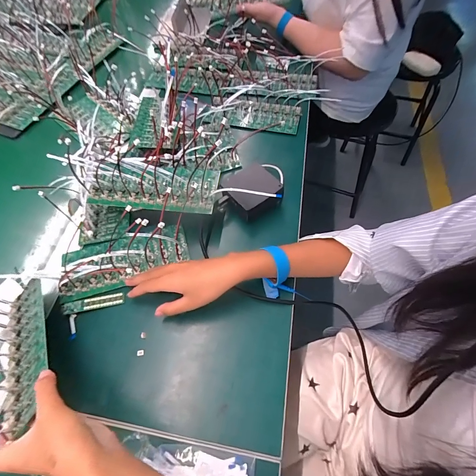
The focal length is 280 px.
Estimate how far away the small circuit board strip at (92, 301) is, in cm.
40.4
